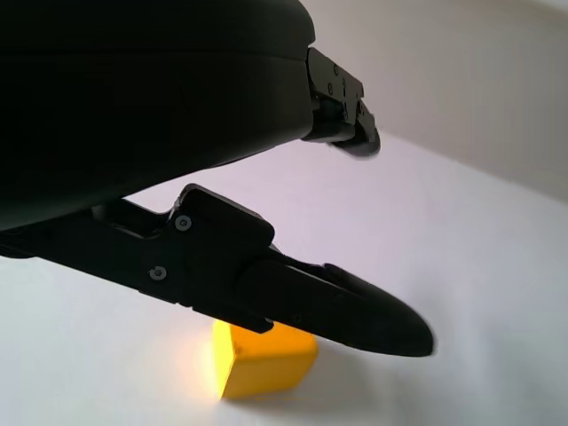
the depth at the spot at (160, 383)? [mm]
210
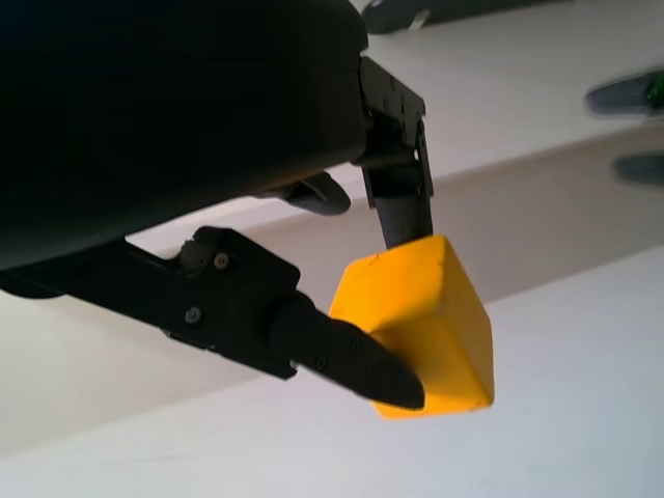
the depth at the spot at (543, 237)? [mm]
503
